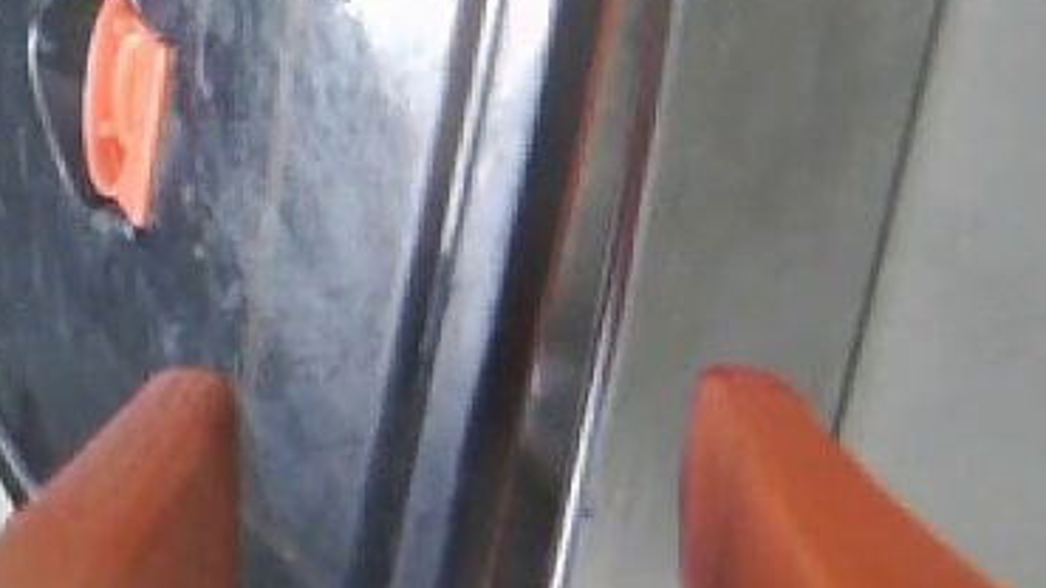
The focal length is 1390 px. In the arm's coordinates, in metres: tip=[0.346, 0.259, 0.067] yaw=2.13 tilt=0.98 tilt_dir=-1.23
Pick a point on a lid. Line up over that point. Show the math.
Lid: at (258, 49)
Going straight down, the gripper lands at: (604, 434)
Error right in the picture ≈ -0.047 m
Error up in the picture ≈ 0.031 m
Picture right, in the arm's axes = (cos(yaw), sin(yaw)) = (cos(2.13), sin(2.13)) = (-0.531, 0.848)
Picture up, in the arm's axes = (-sin(yaw), cos(yaw)) = (-0.848, -0.531)
Move = error right × picture right + error up × picture up = -0.047 × (-0.531, 0.848) + 0.031 × (-0.848, -0.531) = (-0.001, -0.056) m
Target = tip + move = (0.346, 0.259) + (-0.001, -0.056) = (0.345, 0.203) m
Length of the move = √((-0.001)² + (-0.056)²) = 0.056 m
Lined up before moving (within 0.02 m)? 0.056 ≥ 0.02, so no
